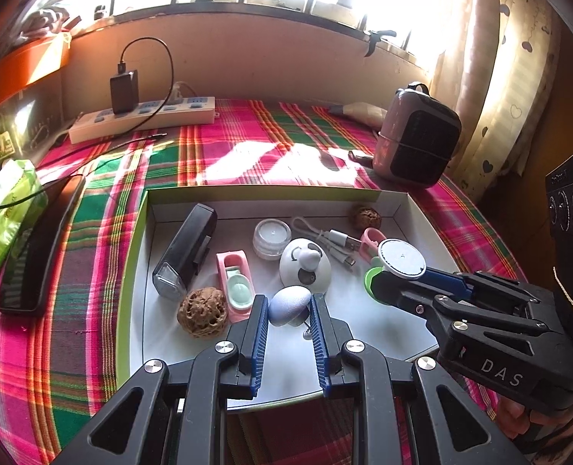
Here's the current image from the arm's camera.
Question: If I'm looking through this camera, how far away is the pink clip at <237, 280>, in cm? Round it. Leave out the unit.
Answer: 13

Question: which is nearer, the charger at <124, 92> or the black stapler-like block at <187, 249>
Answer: black stapler-like block

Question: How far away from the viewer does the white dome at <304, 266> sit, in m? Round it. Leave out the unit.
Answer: 0.15

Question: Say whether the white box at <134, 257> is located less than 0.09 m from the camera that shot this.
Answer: Nope.

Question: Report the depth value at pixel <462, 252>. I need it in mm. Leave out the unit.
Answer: 236

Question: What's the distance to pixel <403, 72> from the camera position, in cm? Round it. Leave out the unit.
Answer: 46

